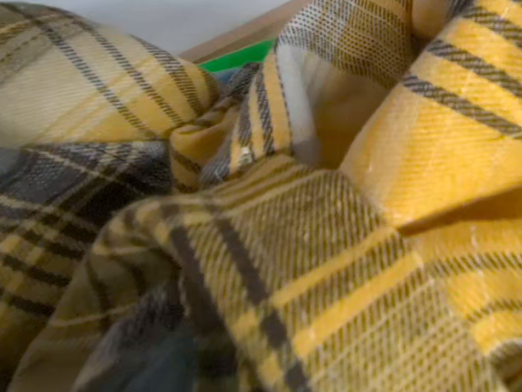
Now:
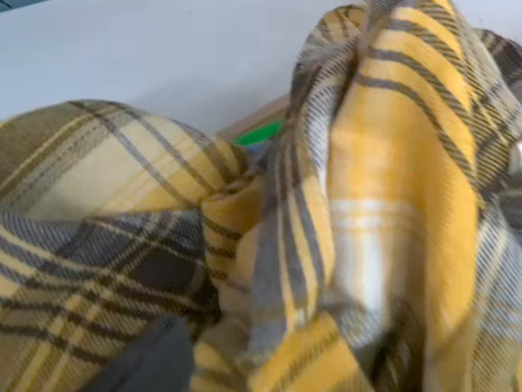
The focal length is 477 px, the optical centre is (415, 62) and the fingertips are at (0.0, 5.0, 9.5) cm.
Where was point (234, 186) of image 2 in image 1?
[207, 118]
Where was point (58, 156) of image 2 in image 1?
out of view
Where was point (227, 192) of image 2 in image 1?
[199, 124]
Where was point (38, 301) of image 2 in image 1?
out of view
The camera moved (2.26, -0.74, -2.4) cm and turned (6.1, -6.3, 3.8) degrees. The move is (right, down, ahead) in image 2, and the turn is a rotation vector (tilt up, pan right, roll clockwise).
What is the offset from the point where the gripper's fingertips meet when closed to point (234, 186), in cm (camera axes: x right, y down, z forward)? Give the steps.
In image 1: (207, 118)
Lens distortion: small
Corrected for the turn = (207, 118) rotated by (-6.1, 6.3, -3.8) degrees = (269, 179)
Shift in x = 269 - 234 = 35 px
Pixels from centre = 269 - 415 = -146 px
Depth = (focal length * move right - pixels from centre * move ahead) / shift = (477 * 2.26 - (-146) * (-2.4)) / 35 = (1078.02 - 350.4) / 35 = 727.62 / 35 = 20.8 cm
Right of the camera ≈ -8.0 cm
Down from the camera ≈ 5.1 cm
Offset = (right, down, depth) - fingertips = (-8.0, 5.1, 20.8) - (0.0, 5.0, 9.5) = (-8.0, 0.1, 11.3) cm
Between the fingers? no
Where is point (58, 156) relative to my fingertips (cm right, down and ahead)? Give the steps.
In image 1: out of view, so can't triangulate
Depth ≈ 18.5 cm
Right of the camera ≈ -13.9 cm
Down from the camera ≈ 3.4 cm
Offset = (right, down, depth) - fingertips = (-13.9, 3.4, 18.5) - (0.0, 5.0, 9.5) = (-13.9, -1.6, 9.0) cm
Between the fingers? no
